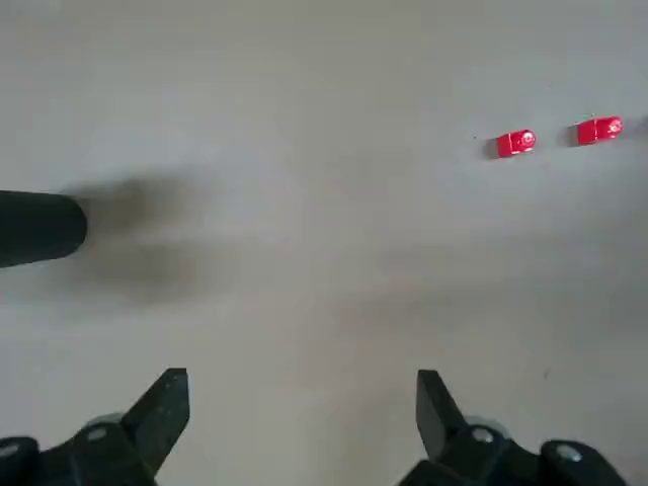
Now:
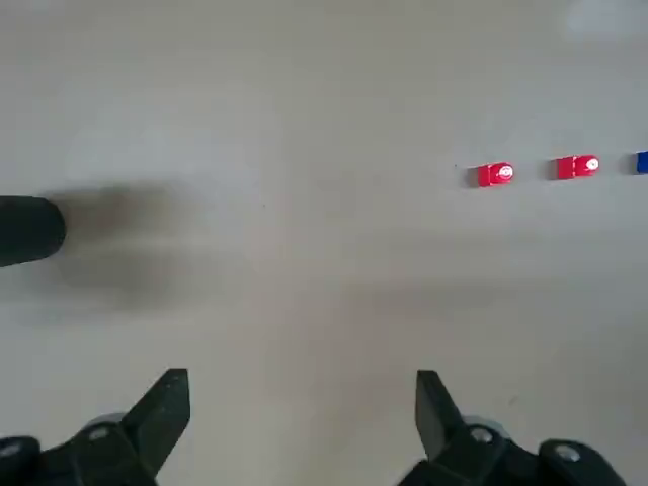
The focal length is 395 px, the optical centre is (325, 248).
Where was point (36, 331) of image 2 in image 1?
[61, 330]
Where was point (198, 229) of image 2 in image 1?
[218, 217]
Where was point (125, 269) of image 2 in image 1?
[146, 262]
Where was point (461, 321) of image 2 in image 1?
[489, 296]
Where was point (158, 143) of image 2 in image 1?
[173, 133]
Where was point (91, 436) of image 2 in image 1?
on the gripper
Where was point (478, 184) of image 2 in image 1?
[498, 155]
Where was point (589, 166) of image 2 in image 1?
[613, 128]
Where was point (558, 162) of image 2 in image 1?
[578, 128]
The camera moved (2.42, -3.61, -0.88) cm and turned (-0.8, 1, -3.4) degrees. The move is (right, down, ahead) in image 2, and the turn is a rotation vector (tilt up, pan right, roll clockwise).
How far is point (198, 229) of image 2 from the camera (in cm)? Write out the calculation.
Same point in image 1: (218, 217)
Lens distortion: small
Corrected for the turn = (218, 217) rotated by (0.8, -1, 3.4) degrees = (213, 205)
Shift in y = 205 − 229 = -24 px
Pixels from centre = 205 − 248 = -43 px
Depth = (focal length × move down − pixels from centre × move ahead) / shift = (395 × (-3.61) − (-43) × (-0.88)) / (-24) = (-1425.95 − 37.84) / (-24) = -1463.79 / (-24) = 61.0 cm
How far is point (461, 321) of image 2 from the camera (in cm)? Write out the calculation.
Same point in image 1: (489, 296)
Lens distortion: small
Corrected for the turn = (489, 296) rotated by (0.8, -1, 3.4) degrees = (478, 299)
Shift in y = 299 − 321 = -22 px
Pixels from centre = 299 − 248 = 51 px
Depth = (focal length × move down − pixels from centre × move ahead) / shift = (395 × (-3.61) − 51 × (-0.88)) / (-22) = (-1425.95 − (-44.88)) / (-22) = -1381.07 / (-22) = 62.8 cm
